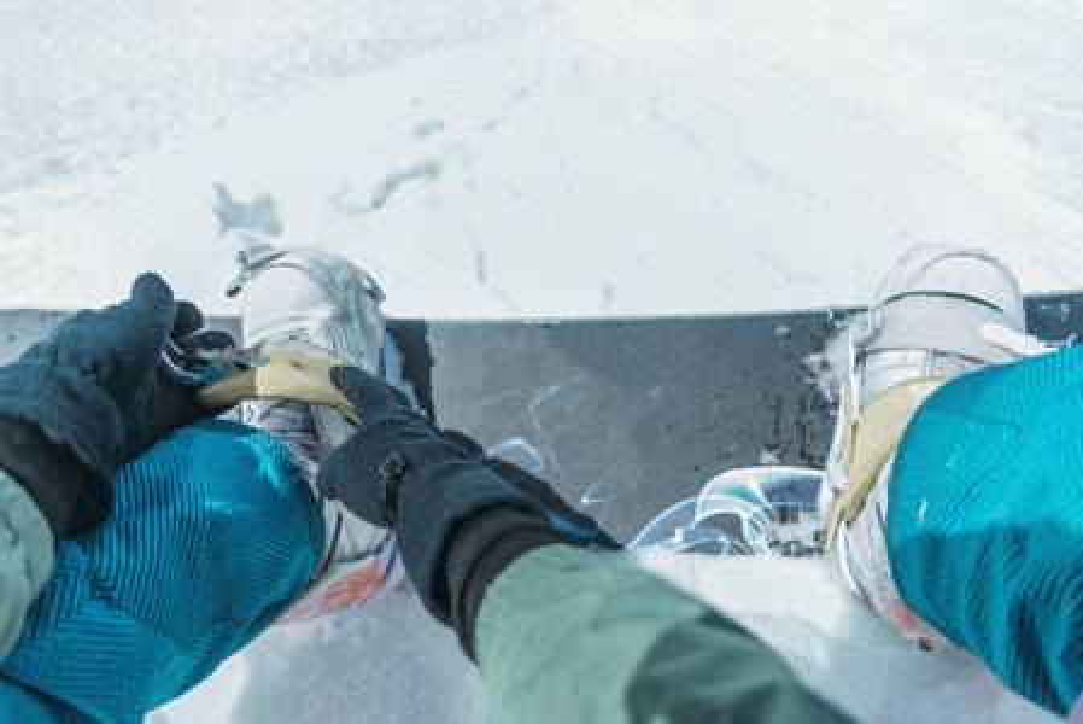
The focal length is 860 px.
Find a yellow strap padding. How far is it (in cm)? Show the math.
Pixel: (874, 445)
Edge pixels: (823, 549), (915, 377)
Apparent span = √((915 − 823)² + (549 − 377)²) = 195 px
Physical span ≈ 13.7 cm
Depth = focal length × physical span / apparent span = 860 × 13.7 / 195 = 60.4 cm
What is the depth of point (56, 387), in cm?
43.6
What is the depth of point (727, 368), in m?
0.829
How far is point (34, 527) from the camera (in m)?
0.389
